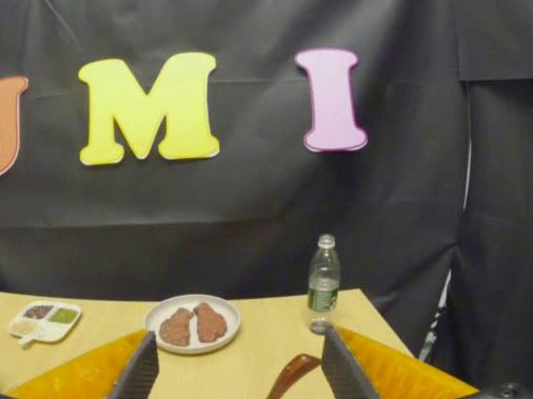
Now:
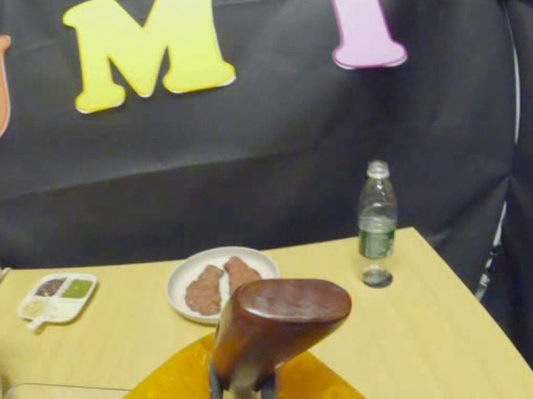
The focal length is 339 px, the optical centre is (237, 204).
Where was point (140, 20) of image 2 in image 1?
[145, 87]
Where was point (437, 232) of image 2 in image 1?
[384, 294]
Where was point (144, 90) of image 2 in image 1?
[141, 152]
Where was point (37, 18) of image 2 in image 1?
[55, 67]
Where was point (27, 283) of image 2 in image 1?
[16, 306]
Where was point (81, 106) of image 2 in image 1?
[84, 158]
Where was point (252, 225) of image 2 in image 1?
[220, 279]
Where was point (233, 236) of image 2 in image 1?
[203, 286]
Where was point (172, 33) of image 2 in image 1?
[171, 103]
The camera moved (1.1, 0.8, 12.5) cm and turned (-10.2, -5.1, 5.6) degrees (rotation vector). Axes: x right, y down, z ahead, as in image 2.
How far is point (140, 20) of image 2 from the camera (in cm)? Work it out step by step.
In image 1: (145, 87)
Lens distortion: too large to triangulate
Estimated depth ≈ 62.7 cm
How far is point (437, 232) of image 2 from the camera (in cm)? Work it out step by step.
In image 1: (384, 294)
Lens distortion: too large to triangulate
Estimated depth ≈ 80.4 cm
